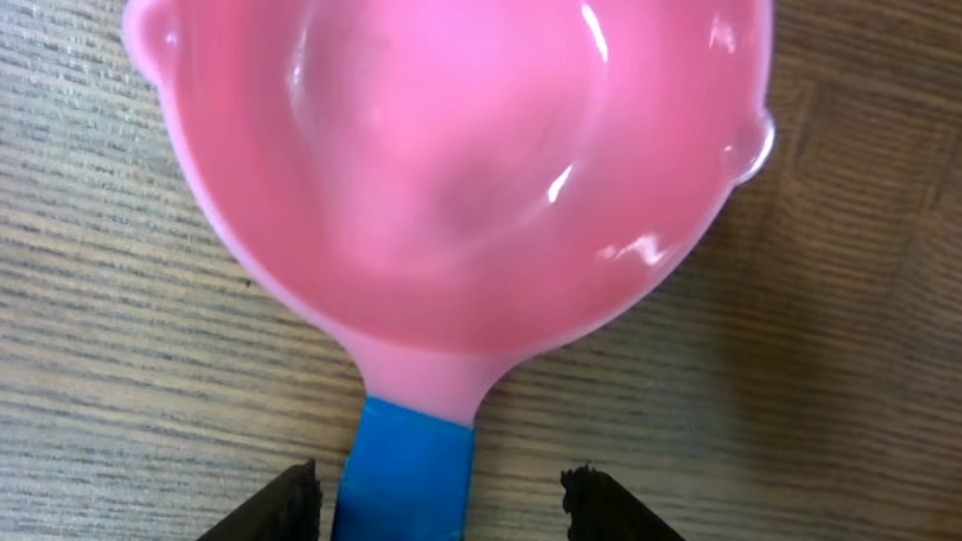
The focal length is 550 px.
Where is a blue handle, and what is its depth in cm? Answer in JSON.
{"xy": [405, 489], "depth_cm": 8.4}
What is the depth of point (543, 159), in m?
0.099
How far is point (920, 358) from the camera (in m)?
0.126
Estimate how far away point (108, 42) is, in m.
0.092
